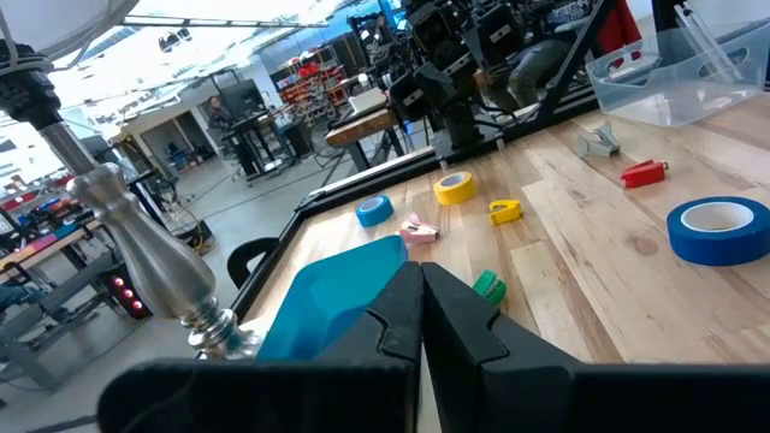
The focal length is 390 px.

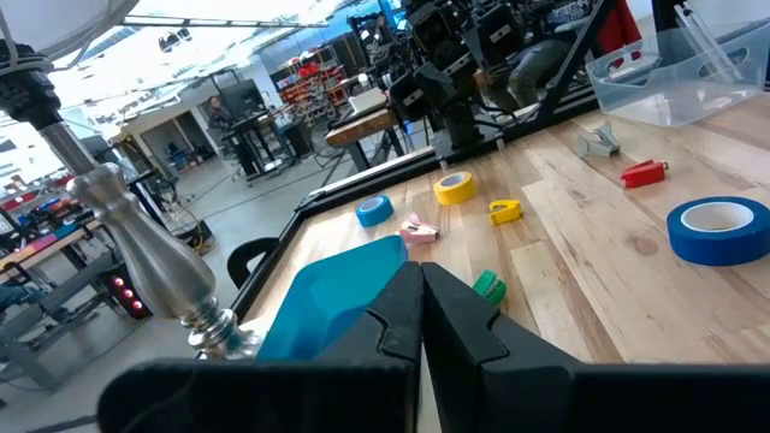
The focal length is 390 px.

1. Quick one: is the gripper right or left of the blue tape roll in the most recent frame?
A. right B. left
B. left
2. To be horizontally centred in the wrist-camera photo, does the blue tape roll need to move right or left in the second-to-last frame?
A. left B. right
A. left
